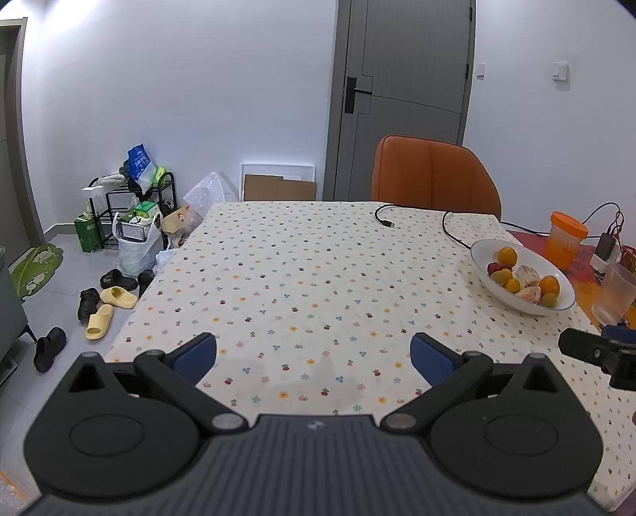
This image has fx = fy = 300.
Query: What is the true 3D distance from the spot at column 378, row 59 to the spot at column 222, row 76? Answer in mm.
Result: Approximately 940 mm.
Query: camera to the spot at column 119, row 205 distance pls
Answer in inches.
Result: Approximately 70 in.
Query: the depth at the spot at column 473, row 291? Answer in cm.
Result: Approximately 40 cm.
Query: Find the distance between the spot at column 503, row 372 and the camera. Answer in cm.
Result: Approximately 8 cm.
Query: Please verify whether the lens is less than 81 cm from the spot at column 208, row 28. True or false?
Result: False.
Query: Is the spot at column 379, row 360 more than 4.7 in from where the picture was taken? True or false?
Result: True.
